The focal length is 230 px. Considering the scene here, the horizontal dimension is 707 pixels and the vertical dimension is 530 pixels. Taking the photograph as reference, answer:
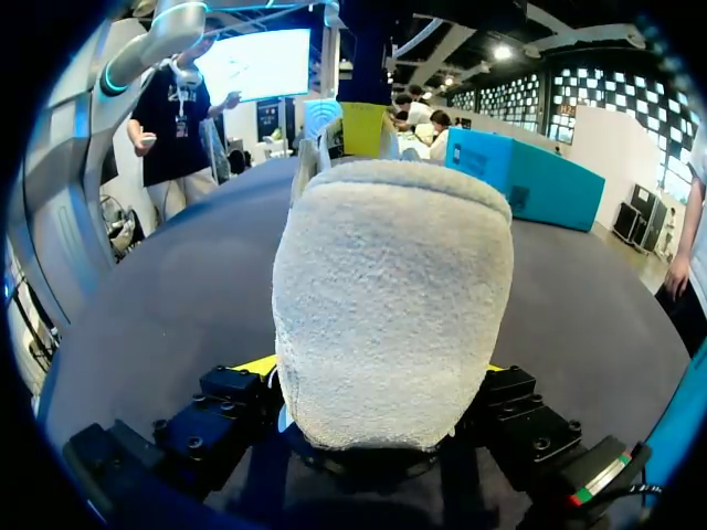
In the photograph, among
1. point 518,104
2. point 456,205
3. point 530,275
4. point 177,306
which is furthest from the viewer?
point 518,104

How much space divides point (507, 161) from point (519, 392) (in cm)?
37.2

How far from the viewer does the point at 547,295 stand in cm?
19.0

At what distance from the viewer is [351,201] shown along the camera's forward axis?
0.054 metres

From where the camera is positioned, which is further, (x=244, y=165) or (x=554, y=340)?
(x=244, y=165)

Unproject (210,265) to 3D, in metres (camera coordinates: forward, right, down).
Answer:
(0.217, -0.178, -0.007)

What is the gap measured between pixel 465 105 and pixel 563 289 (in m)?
7.196

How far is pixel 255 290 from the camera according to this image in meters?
0.188

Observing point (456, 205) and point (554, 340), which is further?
point (554, 340)

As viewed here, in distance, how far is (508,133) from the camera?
4.489 metres

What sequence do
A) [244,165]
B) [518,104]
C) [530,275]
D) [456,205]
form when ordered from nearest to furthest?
1. [456,205]
2. [530,275]
3. [244,165]
4. [518,104]

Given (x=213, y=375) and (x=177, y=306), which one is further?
(x=177, y=306)

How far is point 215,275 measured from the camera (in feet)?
0.667

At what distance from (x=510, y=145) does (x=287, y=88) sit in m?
1.803

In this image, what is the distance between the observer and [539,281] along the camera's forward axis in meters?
0.210

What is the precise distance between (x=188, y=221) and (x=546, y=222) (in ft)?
2.231

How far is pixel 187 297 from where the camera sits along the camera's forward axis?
0.569 feet

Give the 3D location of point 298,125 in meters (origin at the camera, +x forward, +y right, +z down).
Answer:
(3.688, -1.349, -2.812)

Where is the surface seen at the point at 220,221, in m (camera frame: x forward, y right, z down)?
(0.314, -0.239, -0.081)

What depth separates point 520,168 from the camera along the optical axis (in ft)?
0.986

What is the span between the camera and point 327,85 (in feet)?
12.247

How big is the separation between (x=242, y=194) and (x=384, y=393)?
49.7 centimetres

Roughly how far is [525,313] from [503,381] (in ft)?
0.457
